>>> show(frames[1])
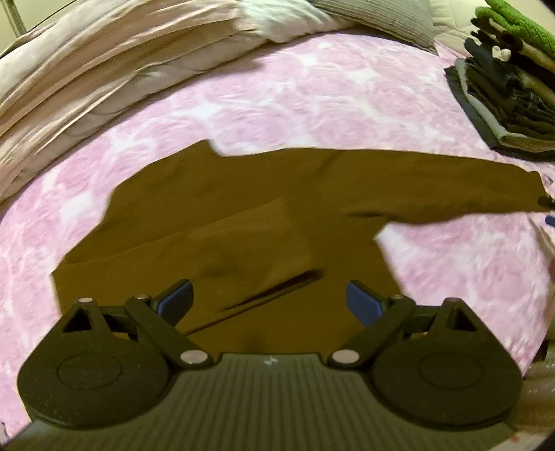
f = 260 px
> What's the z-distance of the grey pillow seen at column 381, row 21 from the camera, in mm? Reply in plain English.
510 mm from the camera.
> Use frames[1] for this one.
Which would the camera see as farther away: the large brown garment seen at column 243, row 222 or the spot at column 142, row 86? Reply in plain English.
Probably the spot at column 142, row 86.
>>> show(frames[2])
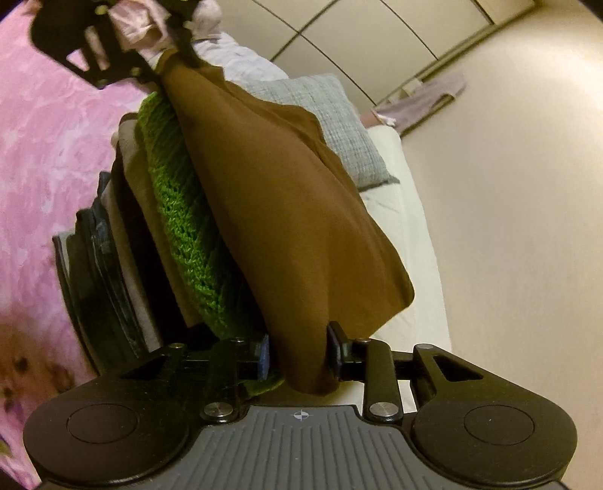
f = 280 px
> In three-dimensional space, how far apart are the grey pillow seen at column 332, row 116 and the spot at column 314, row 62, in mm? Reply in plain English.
1396 mm or so.
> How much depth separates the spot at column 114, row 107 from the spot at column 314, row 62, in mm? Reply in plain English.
Just about 1073 mm.
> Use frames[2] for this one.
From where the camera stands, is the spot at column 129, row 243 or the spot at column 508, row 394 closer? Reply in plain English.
I'd say the spot at column 508, row 394.
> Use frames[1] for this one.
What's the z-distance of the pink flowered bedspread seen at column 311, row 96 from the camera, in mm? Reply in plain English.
Somewhere near 434 mm.
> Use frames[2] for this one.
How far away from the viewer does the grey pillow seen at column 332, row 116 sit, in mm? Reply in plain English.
The grey pillow seen at column 332, row 116 sits about 666 mm away.
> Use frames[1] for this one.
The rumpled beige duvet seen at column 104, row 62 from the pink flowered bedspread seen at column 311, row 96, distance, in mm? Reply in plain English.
I'd say 403 mm.
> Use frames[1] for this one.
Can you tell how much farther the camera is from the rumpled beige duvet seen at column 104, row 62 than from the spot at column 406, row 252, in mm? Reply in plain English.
46 mm behind.
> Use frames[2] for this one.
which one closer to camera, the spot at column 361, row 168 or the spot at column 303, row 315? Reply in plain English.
The spot at column 303, row 315 is nearer.
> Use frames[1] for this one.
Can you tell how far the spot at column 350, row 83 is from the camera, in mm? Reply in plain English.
Approximately 461 mm.
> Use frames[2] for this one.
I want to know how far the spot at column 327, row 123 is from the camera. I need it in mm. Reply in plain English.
Looks like 659 mm.
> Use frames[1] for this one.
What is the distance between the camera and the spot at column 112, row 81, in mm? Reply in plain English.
Around 381 mm.
